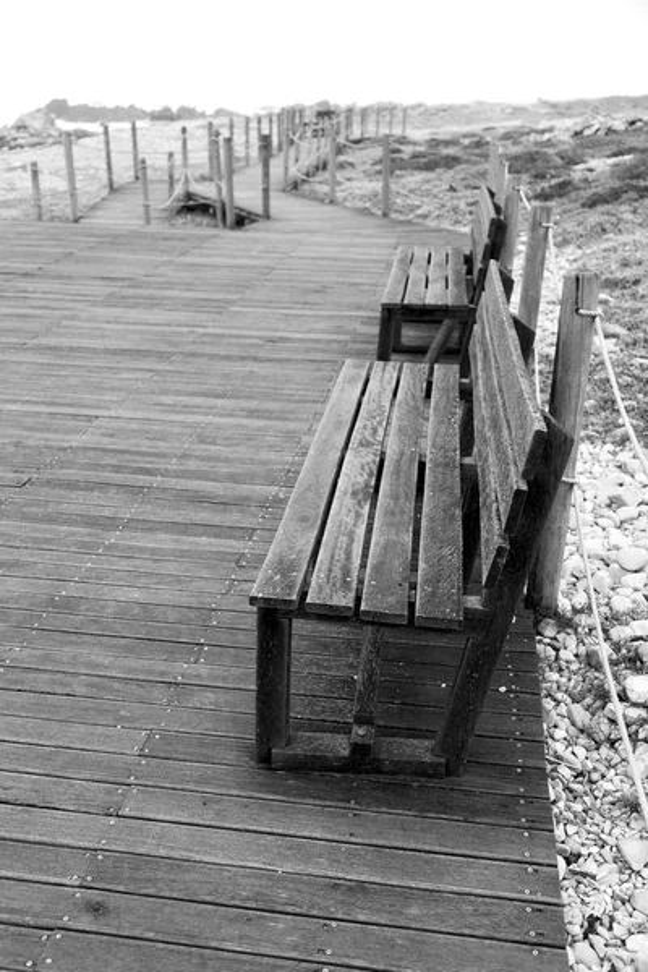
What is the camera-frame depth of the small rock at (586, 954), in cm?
242.6
